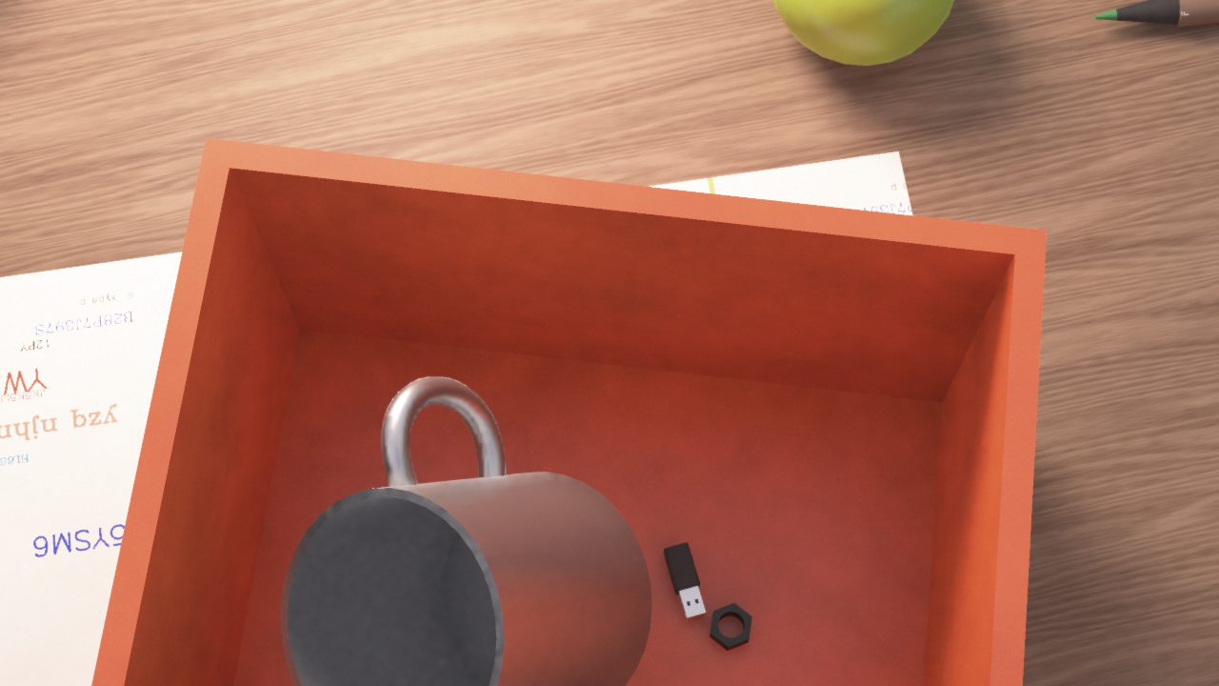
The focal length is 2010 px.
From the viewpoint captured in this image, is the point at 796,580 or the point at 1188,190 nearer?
the point at 796,580

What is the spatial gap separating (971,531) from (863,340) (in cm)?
10.3

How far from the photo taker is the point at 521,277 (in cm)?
78.1

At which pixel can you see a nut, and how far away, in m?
(734, 613), 0.821 m

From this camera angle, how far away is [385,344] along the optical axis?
34.20 inches

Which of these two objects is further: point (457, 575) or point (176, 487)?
point (457, 575)

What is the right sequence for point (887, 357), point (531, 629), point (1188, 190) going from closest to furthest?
point (531, 629), point (887, 357), point (1188, 190)

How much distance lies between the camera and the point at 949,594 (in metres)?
0.771

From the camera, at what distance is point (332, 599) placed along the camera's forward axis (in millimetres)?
699

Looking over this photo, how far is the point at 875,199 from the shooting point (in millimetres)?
894

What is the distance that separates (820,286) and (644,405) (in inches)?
5.27

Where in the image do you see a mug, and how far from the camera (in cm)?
[430,592], 74.9 cm

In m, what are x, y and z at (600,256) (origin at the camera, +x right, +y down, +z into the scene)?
(-0.003, -0.032, 0.750)

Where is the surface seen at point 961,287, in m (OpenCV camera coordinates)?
(0.129, -0.020, 0.735)

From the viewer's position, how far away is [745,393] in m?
0.860

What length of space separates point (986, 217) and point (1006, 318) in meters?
0.194

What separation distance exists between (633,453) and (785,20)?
20.3 centimetres

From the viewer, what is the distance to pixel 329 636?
2.284ft

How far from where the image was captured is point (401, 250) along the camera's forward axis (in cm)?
76.9
